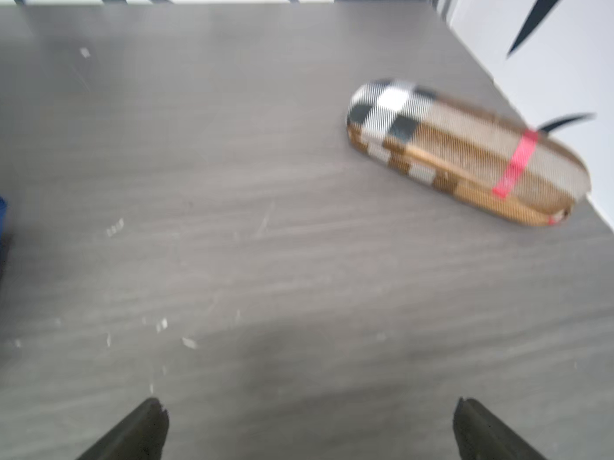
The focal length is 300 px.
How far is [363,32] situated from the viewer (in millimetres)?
349

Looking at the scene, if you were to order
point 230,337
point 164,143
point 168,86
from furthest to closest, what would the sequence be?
point 168,86 > point 164,143 > point 230,337

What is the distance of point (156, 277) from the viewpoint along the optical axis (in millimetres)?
169

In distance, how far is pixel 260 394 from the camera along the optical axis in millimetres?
136

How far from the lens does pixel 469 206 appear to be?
0.667ft

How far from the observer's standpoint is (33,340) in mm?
149

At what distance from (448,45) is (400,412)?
0.365 metres

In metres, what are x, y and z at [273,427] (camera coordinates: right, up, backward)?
(-0.015, -0.083, -0.129)

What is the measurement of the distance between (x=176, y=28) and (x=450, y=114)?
311 mm

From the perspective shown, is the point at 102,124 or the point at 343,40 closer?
the point at 102,124

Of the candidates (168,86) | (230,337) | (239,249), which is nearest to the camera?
(230,337)

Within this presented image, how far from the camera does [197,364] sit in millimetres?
144

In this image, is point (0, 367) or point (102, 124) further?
point (102, 124)

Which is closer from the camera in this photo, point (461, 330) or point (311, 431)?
point (311, 431)

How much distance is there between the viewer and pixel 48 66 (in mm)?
290

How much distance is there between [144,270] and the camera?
17.2cm

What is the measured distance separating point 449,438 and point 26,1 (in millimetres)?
570

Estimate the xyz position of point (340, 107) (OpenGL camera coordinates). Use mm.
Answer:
(29, 99, -262)

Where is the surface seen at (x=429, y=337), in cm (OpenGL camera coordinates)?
(6.5, -5.4, -15.2)

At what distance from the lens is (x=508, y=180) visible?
0.181 m

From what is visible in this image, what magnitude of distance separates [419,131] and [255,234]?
4.83 inches

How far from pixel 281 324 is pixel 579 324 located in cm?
16.9

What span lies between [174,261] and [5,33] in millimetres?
346
